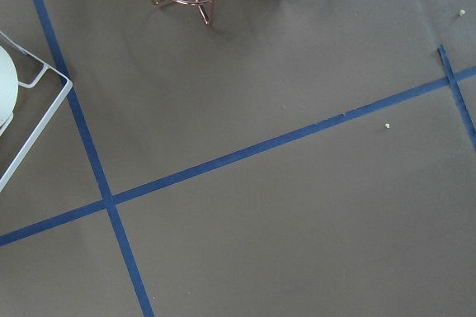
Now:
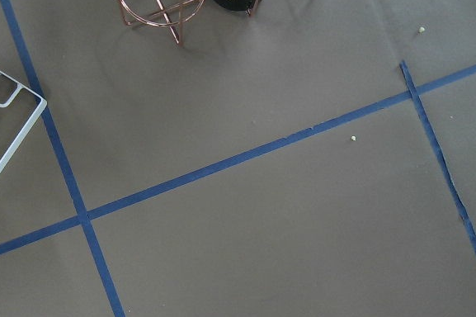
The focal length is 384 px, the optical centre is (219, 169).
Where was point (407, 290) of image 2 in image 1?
[439, 284]
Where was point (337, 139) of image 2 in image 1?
[370, 127]
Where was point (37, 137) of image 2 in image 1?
[63, 119]
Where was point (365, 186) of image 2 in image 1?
[397, 176]
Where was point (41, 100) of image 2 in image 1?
[67, 81]
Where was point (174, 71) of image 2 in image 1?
[202, 53]
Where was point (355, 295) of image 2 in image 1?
[385, 287]
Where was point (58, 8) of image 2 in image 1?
out of view
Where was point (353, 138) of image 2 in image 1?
[387, 125]
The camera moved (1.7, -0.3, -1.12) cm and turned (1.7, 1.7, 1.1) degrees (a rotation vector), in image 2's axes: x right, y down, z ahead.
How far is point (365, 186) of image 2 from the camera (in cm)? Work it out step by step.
Match in image 1: (397, 176)
Lens distortion: small
Without the rotation = (397, 176) rotated by (-1.7, -1.7, -1.1) degrees = (384, 184)
Parallax in x = 384 - 365 = 19 px
Pixels from centre = 384 - 219 = 165 px
Depth = (focal length * move right - pixels from centre * move ahead) / parallax = (384 * 1.7 - 165 * (-1.12)) / 19 = (652.8 - (-184.8)) / 19 = 837.6 / 19 = 44.1 cm
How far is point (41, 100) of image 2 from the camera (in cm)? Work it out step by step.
Match in image 1: (67, 81)
Lens distortion: small
Without the rotation = (67, 81) rotated by (-1.7, -1.7, -1.1) degrees = (53, 95)
Parallax in x = 53 - 41 = 12 px
Pixels from centre = 53 - 219 = -166 px
Depth = (focal length * move right - pixels from centre * move ahead) / parallax = (384 * 1.7 - (-166) * (-1.12)) / 12 = (652.8 - 185.92) / 12 = 466.88 / 12 = 38.9 cm
